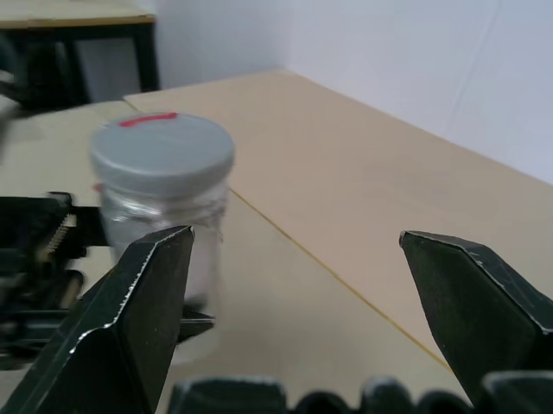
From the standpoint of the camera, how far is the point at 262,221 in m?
0.390

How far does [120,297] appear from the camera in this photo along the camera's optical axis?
2.39 inches

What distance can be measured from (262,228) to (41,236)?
0.857 ft

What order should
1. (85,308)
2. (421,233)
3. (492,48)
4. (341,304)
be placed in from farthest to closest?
(492,48)
(341,304)
(421,233)
(85,308)

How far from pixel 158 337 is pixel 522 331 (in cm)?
7.0

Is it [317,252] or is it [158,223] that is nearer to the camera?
[158,223]

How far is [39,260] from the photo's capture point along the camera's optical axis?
12.7 cm

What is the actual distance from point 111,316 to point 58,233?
0.352ft

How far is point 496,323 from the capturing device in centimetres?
6.4

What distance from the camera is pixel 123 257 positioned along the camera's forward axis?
0.071 metres

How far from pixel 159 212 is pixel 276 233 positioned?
26.5cm

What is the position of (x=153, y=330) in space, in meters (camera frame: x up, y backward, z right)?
(-0.026, -0.069, -0.024)

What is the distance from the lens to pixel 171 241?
0.271 ft

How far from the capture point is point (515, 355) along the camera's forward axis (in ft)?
0.197

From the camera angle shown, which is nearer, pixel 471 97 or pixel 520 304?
pixel 520 304

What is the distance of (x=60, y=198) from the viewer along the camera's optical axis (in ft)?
0.499

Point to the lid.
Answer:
[161,154]

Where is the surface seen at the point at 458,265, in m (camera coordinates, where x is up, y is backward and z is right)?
(-0.013, -0.074, 0.041)
